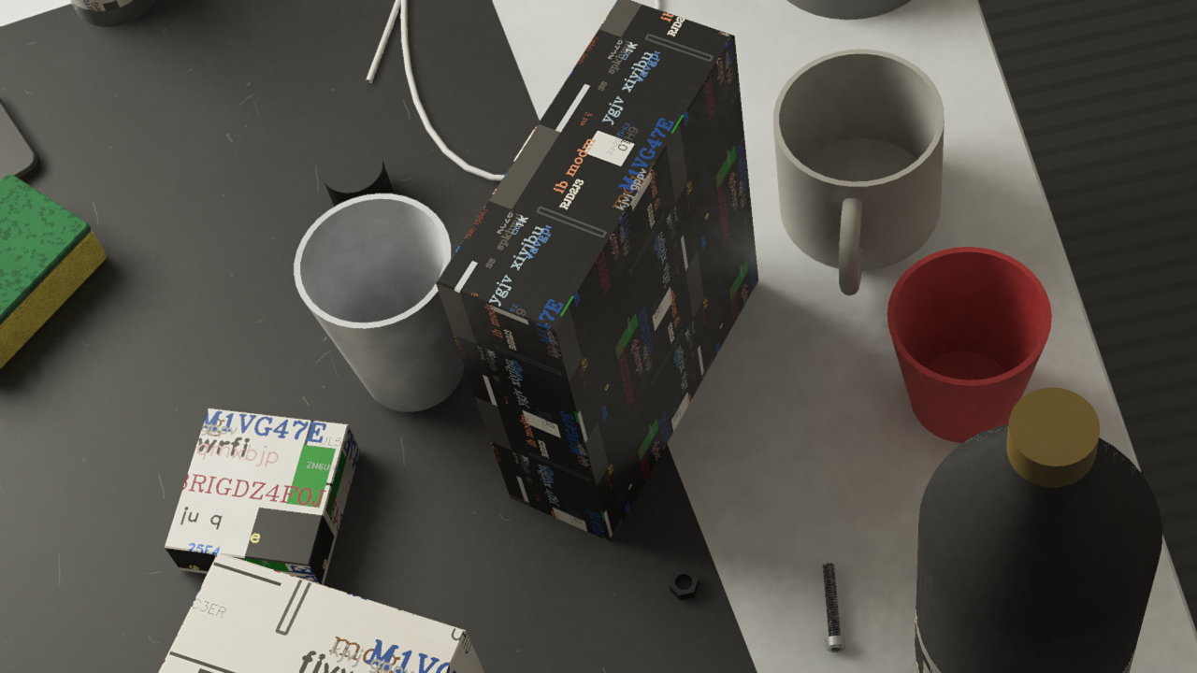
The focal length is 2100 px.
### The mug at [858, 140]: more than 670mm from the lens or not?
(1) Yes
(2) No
1

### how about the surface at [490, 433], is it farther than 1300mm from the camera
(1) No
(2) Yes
1

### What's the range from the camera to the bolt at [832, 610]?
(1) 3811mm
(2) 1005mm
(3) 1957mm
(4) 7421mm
2

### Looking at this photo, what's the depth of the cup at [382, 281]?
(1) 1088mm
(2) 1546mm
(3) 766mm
1

